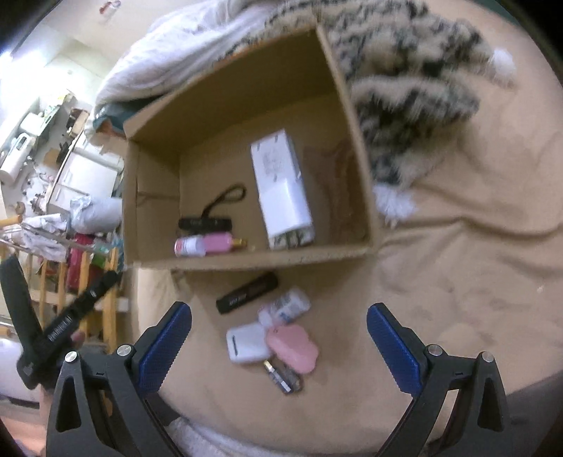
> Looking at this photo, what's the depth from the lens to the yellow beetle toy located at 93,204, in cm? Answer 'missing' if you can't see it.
missing
